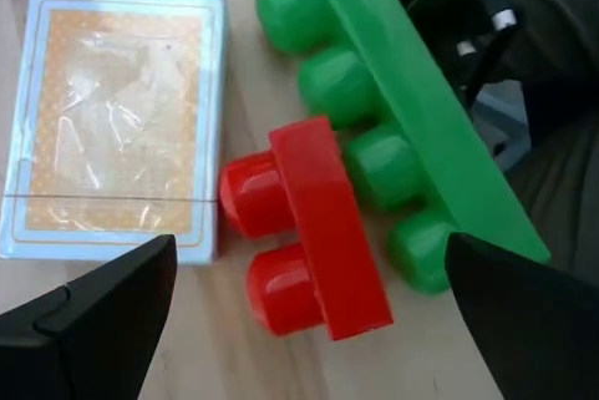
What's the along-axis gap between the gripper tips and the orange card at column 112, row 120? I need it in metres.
Looks like 0.032 metres.
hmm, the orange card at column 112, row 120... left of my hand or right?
Pretty sure it's left.
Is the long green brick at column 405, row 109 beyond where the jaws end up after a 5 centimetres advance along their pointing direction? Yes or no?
no
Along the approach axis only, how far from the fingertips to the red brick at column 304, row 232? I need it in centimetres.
It's 0.8 centimetres.
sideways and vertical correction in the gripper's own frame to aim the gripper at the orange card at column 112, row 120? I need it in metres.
To line the gripper up with the orange card at column 112, row 120 in its own frame, it should move 0.064 metres left and 0.029 metres up.
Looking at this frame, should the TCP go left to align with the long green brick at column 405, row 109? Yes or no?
no
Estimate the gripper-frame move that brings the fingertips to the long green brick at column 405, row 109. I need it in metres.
Go 0.029 metres right, 0.033 metres up and 0.028 metres forward.
